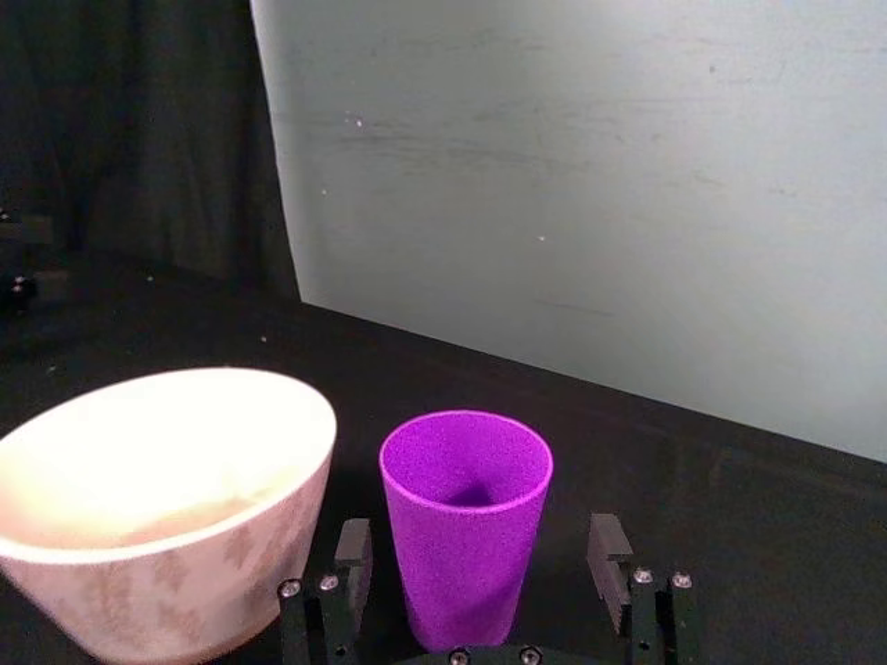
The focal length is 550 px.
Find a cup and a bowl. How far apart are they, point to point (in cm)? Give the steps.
Cup: at (466, 474), depth ≈ 24.6 cm
Bowl: at (161, 495), depth ≈ 27.1 cm
Offset across the image ≈ 15.2 cm
Depth offset = 27.1 − 24.6 = 2.5 cm
Distance = √(offset across the image² + depth offset²) = √(15.2² + 2.5²) = 15.4 cm
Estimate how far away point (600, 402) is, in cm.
41.3
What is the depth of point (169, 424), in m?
0.273
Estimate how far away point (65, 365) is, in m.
0.470
